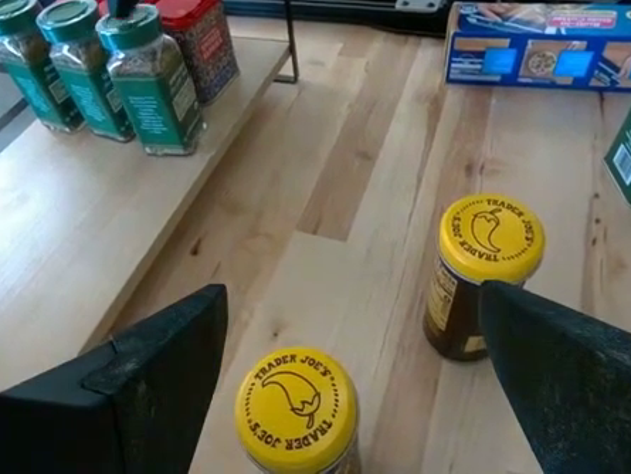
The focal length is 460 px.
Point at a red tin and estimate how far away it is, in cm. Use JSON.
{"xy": [197, 41], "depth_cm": 38.2}
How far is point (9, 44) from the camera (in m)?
0.347
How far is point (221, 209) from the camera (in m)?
0.401
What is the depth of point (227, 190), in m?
0.415
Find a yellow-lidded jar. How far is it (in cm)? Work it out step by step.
Position in the image: (297, 410)
Opposite edges: (234, 410), (358, 410)
Size in the image = 358 − 234 = 124 px
Actual size ≈ 4.8 cm
Depth = focal length × actual size ÷ size in the image = 460 × 4.8 ÷ 124 = 17.8 cm
